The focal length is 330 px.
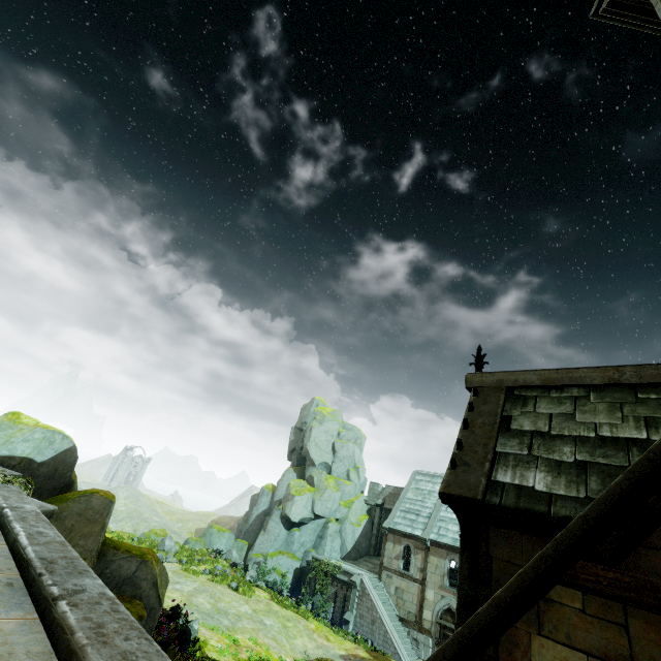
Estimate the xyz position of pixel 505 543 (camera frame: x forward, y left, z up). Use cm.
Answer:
(549, -291, -354)

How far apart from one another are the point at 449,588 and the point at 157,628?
2073 cm

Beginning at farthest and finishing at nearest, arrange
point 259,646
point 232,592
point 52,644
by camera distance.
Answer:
point 232,592, point 259,646, point 52,644

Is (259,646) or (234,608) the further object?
(234,608)

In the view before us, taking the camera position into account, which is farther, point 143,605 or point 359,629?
point 359,629

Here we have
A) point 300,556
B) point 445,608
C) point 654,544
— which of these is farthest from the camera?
point 300,556

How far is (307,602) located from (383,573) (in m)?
7.10

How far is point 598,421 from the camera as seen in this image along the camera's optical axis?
6.08m

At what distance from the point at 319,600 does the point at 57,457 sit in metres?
25.7

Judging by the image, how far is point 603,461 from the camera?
544cm

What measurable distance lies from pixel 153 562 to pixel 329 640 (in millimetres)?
16982

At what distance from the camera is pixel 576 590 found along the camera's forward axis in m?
4.08

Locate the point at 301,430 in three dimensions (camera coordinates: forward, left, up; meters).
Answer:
(49.28, 4.39, -14.86)

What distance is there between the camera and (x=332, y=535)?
108 feet

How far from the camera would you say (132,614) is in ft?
35.9

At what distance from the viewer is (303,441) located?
43.0 m

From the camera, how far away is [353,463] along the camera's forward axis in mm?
39719

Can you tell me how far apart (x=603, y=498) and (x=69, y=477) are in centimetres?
1662

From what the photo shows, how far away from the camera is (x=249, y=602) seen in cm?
2236

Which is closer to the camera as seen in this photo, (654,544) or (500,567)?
(654,544)

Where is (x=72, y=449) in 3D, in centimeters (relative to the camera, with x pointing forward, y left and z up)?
(1297, 1011, -468)

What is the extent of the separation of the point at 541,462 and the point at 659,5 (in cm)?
613

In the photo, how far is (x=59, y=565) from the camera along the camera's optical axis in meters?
4.12
